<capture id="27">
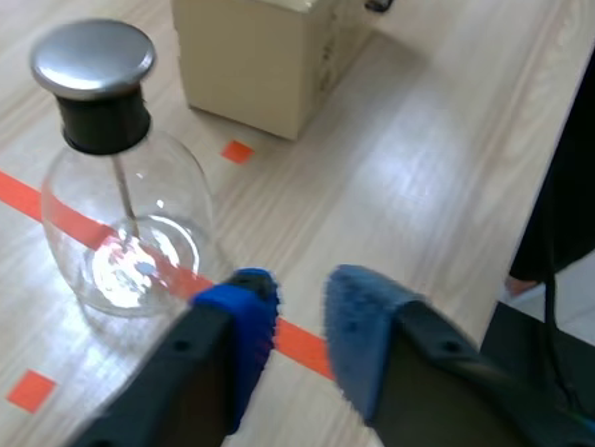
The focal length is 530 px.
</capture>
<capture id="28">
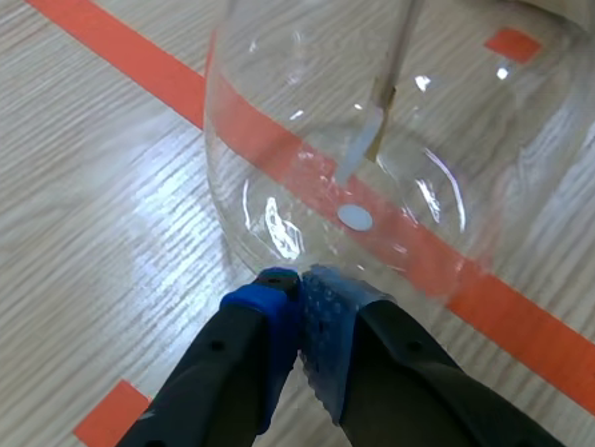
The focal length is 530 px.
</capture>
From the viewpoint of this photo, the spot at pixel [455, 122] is 20.6 centimetres away.
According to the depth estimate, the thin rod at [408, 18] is 23.7 centimetres from the camera.
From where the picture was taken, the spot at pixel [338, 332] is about 10.6 centimetres away.
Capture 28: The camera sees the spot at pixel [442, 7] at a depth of 24.3 centimetres.
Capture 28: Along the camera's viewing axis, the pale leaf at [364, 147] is 19.6 centimetres out.
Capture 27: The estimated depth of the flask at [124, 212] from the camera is 25.2 centimetres.
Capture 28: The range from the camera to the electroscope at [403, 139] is 20.0 centimetres.
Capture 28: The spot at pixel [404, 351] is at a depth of 8.8 centimetres.
